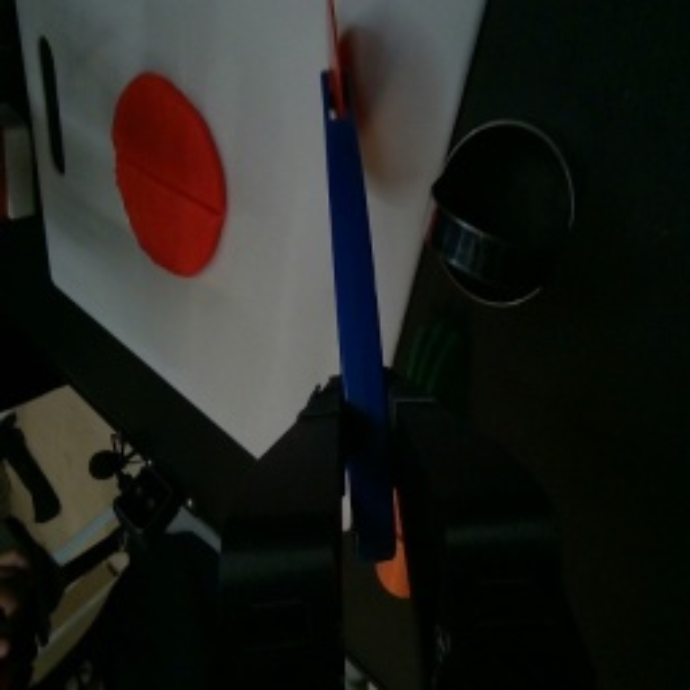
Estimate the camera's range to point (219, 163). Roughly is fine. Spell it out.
twenty-four centimetres
